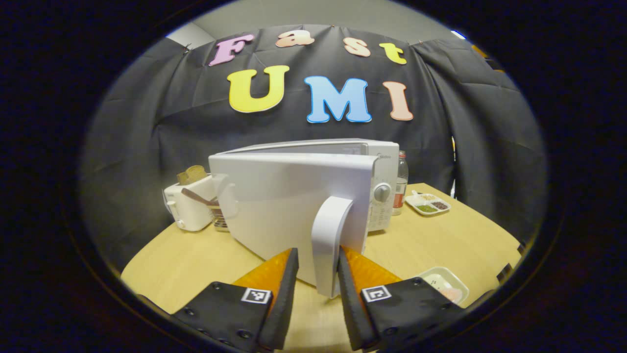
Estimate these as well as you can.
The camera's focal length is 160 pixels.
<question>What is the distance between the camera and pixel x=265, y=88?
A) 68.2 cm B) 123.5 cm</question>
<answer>A</answer>
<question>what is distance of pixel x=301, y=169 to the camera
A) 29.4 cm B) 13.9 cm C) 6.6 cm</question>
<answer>B</answer>
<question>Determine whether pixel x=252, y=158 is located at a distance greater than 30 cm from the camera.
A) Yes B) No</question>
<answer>B</answer>
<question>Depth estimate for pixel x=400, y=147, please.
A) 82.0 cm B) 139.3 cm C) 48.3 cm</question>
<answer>A</answer>
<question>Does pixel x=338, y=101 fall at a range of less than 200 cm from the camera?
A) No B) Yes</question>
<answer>B</answer>
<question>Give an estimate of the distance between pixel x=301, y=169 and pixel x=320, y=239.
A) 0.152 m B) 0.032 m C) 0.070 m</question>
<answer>C</answer>
